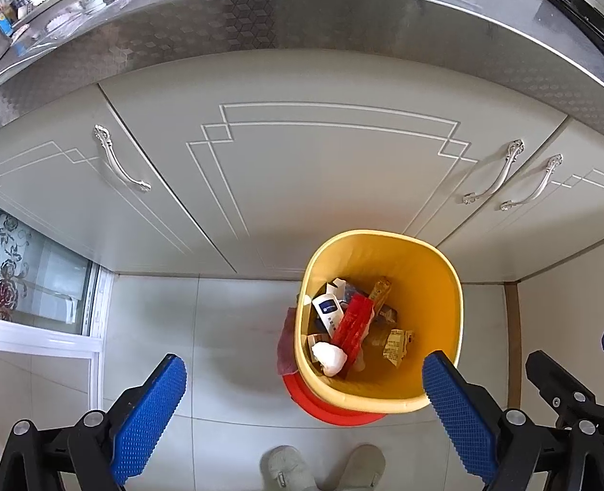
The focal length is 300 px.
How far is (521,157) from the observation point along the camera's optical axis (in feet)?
0.817

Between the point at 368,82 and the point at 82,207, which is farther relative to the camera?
the point at 82,207

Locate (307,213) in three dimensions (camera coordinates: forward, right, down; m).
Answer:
(0.430, 0.008, -0.047)

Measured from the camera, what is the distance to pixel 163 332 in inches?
31.62

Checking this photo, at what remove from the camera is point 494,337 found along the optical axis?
774 millimetres

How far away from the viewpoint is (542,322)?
615 millimetres

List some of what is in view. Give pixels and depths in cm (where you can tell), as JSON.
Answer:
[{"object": "glass door", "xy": [3, 269]}, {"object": "white tube", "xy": [328, 312], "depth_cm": 48.9}, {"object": "red lid", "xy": [335, 411]}, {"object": "crumpled white tissue", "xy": [330, 358], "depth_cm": 43.9}, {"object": "yellow trash bin", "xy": [446, 303], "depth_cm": 37.4}, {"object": "red packet", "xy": [354, 324], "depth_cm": 47.3}]

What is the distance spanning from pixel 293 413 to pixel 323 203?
0.611 meters

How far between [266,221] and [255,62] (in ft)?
0.970

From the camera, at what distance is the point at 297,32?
5.94 inches

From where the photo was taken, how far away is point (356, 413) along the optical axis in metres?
0.504

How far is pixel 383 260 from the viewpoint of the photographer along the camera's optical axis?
0.445m

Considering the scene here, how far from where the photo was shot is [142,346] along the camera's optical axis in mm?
787

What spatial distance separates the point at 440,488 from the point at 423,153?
0.952 metres

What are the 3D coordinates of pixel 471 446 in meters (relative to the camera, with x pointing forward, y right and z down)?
(0.062, 0.051, 0.058)

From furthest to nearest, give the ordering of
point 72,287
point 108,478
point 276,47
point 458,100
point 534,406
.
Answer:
point 72,287
point 534,406
point 458,100
point 276,47
point 108,478

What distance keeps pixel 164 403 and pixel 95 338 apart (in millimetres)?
949

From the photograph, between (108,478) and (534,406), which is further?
(534,406)
